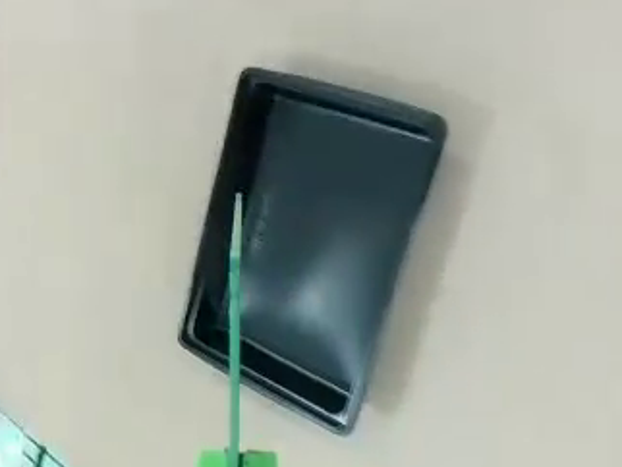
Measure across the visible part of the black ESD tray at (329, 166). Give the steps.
True size ≈ 19.2 cm
Opposite edges: (254, 387), (349, 89)
Apparent size = √((349 - 254)² + (387 - 89)²) = 313 px
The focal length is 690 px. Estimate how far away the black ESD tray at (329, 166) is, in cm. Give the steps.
Depth = focal length · true size / apparent size = 690 · 19.2 / 313 = 42.3 cm
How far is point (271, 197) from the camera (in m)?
0.44
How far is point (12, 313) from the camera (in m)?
0.64
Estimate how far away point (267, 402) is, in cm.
46.3
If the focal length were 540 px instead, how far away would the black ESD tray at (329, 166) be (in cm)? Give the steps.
Depth = focal length · true size / apparent size = 540 · 19.2 / 313 = 33.1 cm
